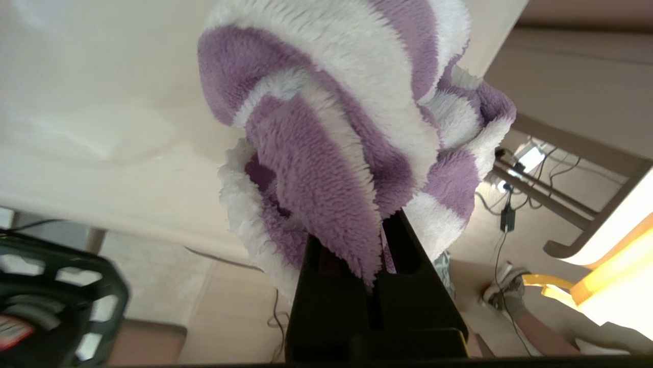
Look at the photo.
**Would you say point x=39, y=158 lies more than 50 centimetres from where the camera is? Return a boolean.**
false

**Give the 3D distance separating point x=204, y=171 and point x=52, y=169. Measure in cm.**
11 centimetres

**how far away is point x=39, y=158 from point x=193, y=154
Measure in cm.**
11 centimetres

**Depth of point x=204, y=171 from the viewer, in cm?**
27 centimetres

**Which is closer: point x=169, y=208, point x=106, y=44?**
point x=106, y=44

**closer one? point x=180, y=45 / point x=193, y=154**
point x=180, y=45

